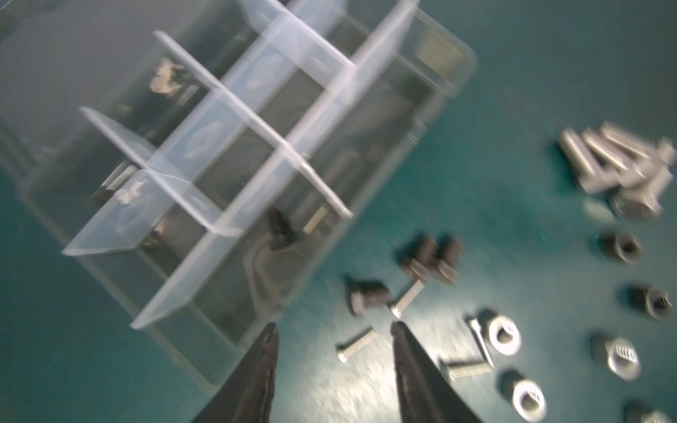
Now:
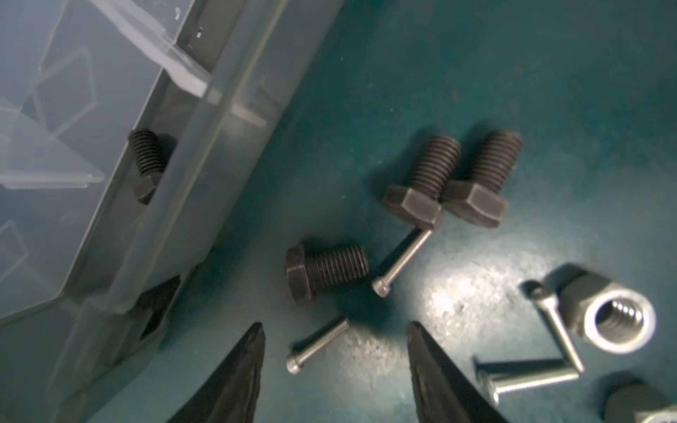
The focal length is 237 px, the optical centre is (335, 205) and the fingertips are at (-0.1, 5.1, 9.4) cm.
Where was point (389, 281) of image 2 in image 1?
[399, 308]
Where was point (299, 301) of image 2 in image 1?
[355, 315]
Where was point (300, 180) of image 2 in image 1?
[357, 247]
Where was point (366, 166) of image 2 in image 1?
[390, 245]
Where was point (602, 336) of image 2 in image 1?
[499, 345]
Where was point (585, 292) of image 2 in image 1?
[491, 321]
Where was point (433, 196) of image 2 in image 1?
[424, 265]
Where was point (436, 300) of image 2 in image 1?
[422, 323]
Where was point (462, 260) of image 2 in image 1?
[435, 301]
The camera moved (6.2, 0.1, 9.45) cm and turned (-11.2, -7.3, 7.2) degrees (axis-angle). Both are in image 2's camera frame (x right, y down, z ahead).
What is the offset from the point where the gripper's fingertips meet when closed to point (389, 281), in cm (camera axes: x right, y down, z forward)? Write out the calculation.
Same point in image 1: (399, 308)
Lens distortion: small
Without the rotation = (399, 308) rotated by (11.2, 7.3, -7.2) degrees = (437, 250)
Parallax in x = 437 - 389 = 48 px
Pixels from centre = 437 - 335 = 102 px
Depth = (focal length * move right - pixels from centre * move ahead) / parallax = (237 * 6.2 - 102 * 9.45) / 48 = (1469.4 - 963.9) / 48 = 505.5 / 48 = 10.5 cm
Right of the camera: about 2.4 cm
Down from the camera: about 3.2 cm
Offset = (right, down, depth) - fingertips = (2.4, 3.2, 10.5) - (-0.1, 5.1, 9.4) = (2.5, -1.9, 1.1) cm
Is that point where the fingertips would close? no
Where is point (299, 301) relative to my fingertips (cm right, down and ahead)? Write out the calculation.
Same point in image 1: (355, 315)
Lens distortion: small
Without the rotation = (355, 315) rotated by (11.2, 7.3, -7.2) degrees = (394, 260)
Parallax in x = 394 - 299 = 95 px
Pixels from centre = 394 - 335 = 59 px
Depth = (focal length * move right - pixels from centre * move ahead) / parallax = (237 * 6.2 - 59 * 9.45) / 95 = (1469.4 - 557.55) / 95 = 911.85 / 95 = 9.6 cm
Right of the camera: about -1.4 cm
Down from the camera: about 3.6 cm
Offset = (right, down, depth) - fingertips = (-1.4, 3.6, 9.6) - (-0.1, 5.1, 9.4) = (-1.3, -1.5, 0.2) cm
Is that point where the fingertips would close? maybe
